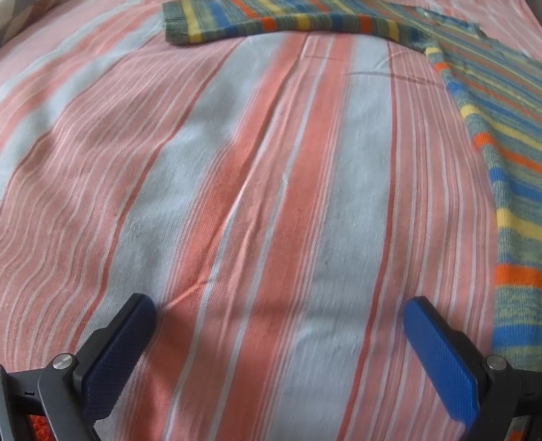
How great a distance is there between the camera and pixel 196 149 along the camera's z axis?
0.441 feet

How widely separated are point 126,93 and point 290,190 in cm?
12.0

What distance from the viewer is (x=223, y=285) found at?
10.4cm

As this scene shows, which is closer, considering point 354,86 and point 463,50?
point 354,86

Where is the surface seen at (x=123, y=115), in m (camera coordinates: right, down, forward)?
(-0.083, -0.058, 0.145)

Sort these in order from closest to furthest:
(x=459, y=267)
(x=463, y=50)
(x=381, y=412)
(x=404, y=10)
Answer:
(x=381, y=412) → (x=459, y=267) → (x=463, y=50) → (x=404, y=10)

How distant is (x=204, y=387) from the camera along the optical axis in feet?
0.29

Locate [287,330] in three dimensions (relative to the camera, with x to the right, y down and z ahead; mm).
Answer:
(6, 39, 99)

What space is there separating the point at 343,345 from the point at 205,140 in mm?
109

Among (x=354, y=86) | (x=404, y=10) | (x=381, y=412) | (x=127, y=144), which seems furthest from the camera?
(x=404, y=10)

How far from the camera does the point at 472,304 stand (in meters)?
0.10

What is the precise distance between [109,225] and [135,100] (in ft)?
0.27

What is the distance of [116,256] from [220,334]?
0.05 m

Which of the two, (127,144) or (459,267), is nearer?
(459,267)

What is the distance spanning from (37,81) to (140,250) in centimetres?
18.6

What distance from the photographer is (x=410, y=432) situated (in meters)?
0.08

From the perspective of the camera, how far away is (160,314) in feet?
0.33

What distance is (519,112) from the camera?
17.7 centimetres

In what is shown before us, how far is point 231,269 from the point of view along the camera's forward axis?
0.352 feet

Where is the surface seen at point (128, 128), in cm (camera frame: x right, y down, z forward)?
(-7.6, -4.8, 14.0)

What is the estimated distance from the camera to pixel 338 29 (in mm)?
205

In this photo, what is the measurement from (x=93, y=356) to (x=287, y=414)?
6.6 centimetres
